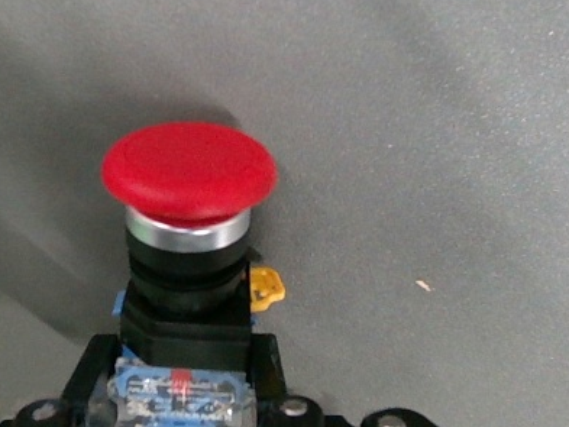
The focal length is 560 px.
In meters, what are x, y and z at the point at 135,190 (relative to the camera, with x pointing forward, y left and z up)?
(0.110, 0.030, 0.005)

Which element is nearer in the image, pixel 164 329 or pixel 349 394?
pixel 164 329

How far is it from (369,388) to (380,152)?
2.99 inches

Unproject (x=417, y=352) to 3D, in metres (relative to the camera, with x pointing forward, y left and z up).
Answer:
(0.169, -0.038, -0.040)

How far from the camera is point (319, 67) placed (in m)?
0.129

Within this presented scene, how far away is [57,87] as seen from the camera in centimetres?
12.7

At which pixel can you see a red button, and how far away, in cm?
(187, 174), 11.3 cm

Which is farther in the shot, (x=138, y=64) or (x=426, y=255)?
(x=426, y=255)

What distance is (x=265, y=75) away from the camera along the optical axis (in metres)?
0.129

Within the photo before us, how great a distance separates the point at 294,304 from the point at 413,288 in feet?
0.106

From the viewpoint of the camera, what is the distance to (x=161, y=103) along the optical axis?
0.131 metres

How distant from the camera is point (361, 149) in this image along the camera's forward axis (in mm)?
139

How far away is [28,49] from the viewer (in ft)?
0.403

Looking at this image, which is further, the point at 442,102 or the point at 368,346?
the point at 368,346

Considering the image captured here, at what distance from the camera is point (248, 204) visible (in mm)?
117

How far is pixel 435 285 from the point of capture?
15.9 cm

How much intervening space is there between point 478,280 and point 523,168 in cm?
3.3

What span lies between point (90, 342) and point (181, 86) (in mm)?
76
